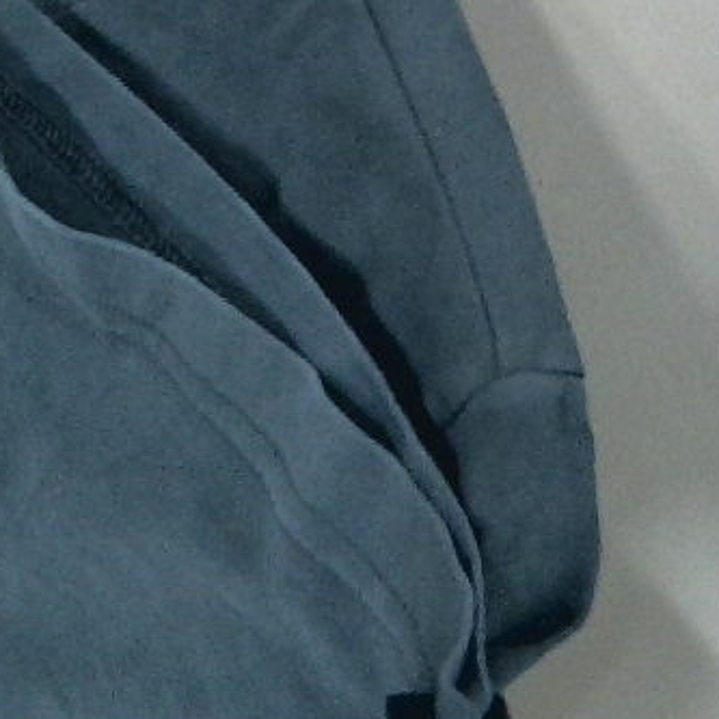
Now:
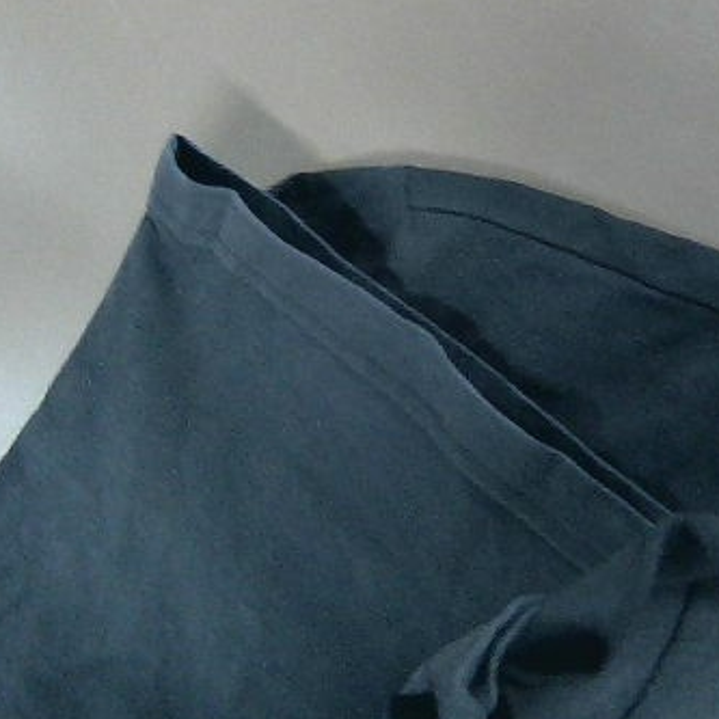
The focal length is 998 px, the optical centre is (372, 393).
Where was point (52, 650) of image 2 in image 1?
out of view
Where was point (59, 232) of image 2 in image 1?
out of view
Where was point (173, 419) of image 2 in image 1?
out of view
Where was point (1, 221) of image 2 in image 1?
out of view
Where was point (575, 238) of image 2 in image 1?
out of view
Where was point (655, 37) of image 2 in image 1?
out of view
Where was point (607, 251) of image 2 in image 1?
out of view
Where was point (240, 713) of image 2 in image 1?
out of view
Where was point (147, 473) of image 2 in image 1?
out of view
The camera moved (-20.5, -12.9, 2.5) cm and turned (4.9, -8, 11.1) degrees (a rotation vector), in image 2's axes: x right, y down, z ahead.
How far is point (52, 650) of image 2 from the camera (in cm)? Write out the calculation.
In image 1: out of view, so can't triangulate
Depth by eye ≈ 32.9 cm
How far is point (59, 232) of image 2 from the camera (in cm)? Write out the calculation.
In image 1: out of view, so can't triangulate
Depth by eye ≈ 36.1 cm
